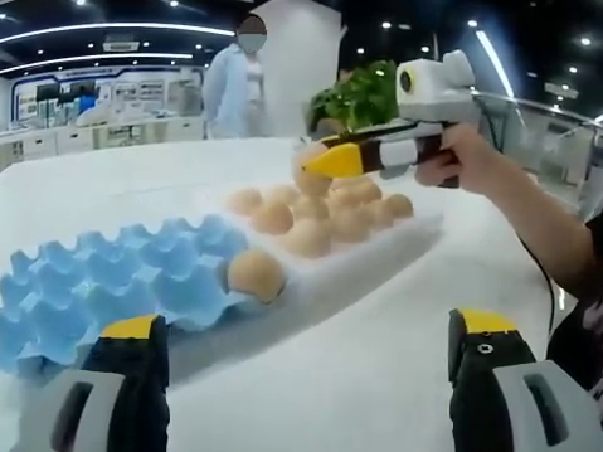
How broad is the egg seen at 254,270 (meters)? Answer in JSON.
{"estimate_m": 0.039}
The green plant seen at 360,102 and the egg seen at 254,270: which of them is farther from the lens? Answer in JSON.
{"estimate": "green plant"}
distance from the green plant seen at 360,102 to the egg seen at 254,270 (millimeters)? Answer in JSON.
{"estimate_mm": 701}
